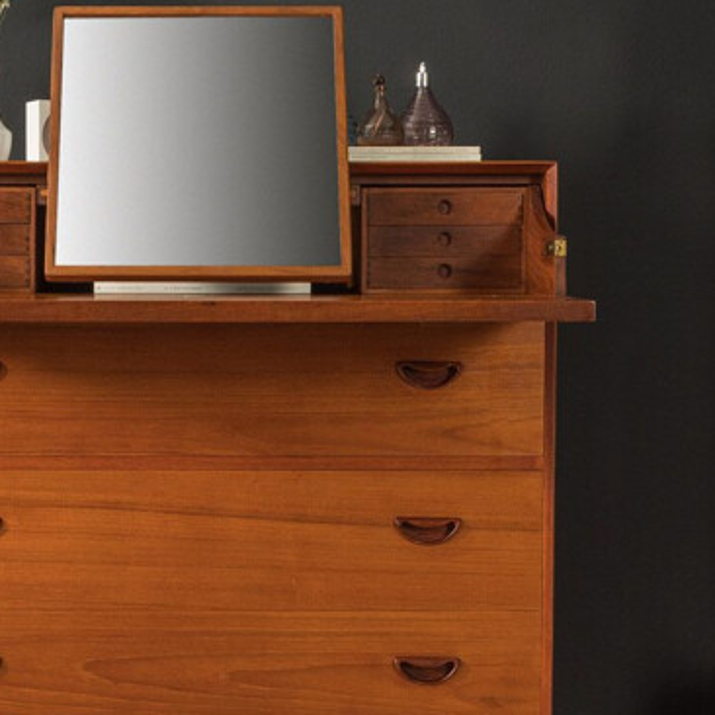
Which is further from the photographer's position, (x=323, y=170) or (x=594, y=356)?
(x=594, y=356)

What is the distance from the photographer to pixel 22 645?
2656 mm

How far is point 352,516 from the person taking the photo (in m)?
2.71

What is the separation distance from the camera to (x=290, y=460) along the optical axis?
106 inches

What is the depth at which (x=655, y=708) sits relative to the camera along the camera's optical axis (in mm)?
3405

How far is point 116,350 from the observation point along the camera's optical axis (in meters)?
2.67

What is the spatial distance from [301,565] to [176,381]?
400 mm

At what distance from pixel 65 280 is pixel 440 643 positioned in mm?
957

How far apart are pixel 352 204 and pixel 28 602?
39.0 inches

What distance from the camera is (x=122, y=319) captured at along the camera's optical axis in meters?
2.50

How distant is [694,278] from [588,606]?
758 mm

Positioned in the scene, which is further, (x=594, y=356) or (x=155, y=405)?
(x=594, y=356)

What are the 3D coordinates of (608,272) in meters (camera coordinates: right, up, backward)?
(0.55, 0.18, -3.39)

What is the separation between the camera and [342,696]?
2714 millimetres

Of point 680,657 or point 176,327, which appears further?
point 680,657

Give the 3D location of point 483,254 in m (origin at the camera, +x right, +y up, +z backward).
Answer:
(0.24, 0.20, -2.97)

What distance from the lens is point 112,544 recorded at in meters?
2.67

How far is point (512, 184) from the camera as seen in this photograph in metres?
2.96

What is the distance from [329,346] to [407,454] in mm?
238

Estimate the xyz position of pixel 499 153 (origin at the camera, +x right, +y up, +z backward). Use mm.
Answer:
(308, 447, -3377)

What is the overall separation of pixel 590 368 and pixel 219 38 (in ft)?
3.68
